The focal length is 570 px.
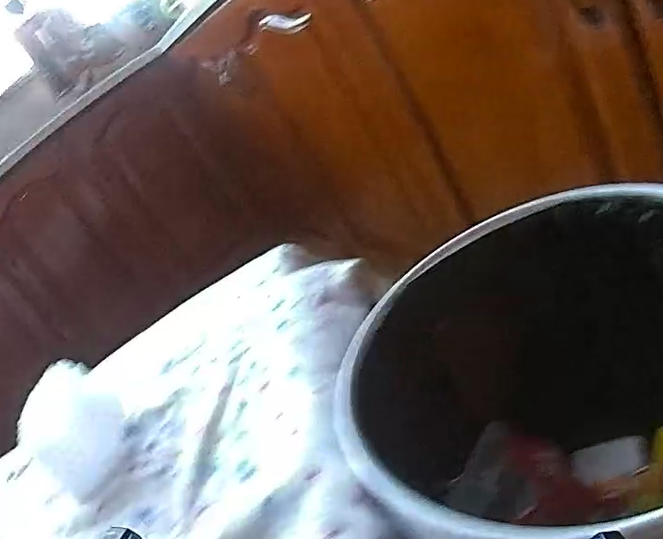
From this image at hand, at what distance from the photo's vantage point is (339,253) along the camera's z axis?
1.446 meters

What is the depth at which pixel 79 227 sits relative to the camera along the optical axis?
4.838 ft

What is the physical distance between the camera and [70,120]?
1.413 m

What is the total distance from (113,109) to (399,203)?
914 mm

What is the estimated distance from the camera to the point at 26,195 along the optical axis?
139.2 centimetres

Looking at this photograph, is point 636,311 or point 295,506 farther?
point 636,311

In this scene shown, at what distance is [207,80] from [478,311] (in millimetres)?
1241

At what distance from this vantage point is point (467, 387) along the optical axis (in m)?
0.286

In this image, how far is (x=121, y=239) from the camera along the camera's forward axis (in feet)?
5.034

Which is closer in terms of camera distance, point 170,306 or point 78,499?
point 78,499

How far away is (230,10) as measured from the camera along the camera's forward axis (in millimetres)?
996

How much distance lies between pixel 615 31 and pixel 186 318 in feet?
1.759

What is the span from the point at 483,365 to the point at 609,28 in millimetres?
344

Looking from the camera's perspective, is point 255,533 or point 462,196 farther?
point 462,196

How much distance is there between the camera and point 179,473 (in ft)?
0.987

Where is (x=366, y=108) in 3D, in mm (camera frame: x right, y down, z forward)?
(53, -256, 875)

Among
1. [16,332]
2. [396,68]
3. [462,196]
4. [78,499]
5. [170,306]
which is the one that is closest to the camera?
[78,499]

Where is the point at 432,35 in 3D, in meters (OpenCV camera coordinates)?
(0.115, -0.283, 0.633)

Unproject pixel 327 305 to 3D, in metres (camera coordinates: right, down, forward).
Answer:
(-0.002, 0.025, 0.386)

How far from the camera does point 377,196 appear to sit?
3.449 feet

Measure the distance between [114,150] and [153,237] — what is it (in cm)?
27.6

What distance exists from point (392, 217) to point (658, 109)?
2.134 ft

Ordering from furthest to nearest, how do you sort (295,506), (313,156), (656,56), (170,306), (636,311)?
(170,306) > (313,156) > (656,56) > (636,311) > (295,506)
